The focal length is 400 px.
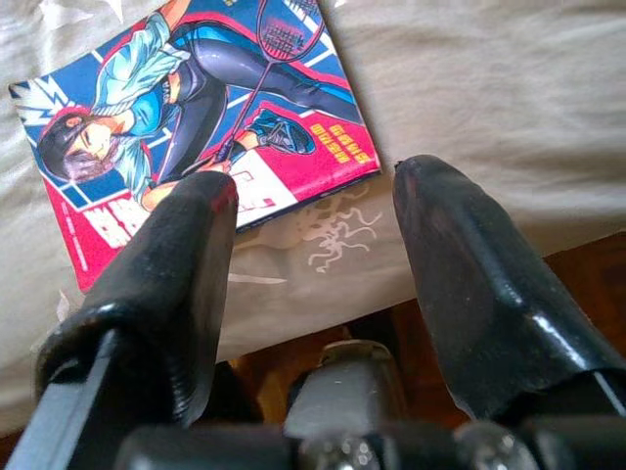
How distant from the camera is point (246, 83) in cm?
23.8

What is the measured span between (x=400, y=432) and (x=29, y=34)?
34.7cm

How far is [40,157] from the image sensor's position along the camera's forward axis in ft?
0.868

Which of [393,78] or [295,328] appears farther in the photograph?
[295,328]

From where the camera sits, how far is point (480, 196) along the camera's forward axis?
0.071 meters

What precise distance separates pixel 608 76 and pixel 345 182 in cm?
15.1

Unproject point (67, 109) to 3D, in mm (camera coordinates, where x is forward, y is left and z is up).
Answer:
(265, 164, 83)

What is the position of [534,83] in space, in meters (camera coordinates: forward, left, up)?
(0.214, -0.126, 0.082)

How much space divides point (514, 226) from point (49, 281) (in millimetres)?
304

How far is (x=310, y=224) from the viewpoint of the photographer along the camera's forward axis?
0.795ft

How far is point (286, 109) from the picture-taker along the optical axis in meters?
0.232

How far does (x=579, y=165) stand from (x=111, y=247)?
289 mm

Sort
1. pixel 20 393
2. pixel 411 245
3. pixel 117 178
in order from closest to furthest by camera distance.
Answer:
pixel 411 245 → pixel 117 178 → pixel 20 393

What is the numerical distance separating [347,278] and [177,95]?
0.160 meters

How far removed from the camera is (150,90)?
25.2 cm

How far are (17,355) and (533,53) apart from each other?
395 millimetres

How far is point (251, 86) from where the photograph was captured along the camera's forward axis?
237 millimetres

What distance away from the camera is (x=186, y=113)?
0.247m

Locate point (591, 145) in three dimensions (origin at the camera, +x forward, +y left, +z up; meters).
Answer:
(0.214, -0.158, 0.047)

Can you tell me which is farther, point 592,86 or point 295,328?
point 295,328

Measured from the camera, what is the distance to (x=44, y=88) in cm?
26.9

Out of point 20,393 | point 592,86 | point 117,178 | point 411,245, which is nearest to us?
point 411,245

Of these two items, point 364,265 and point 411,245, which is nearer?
point 411,245
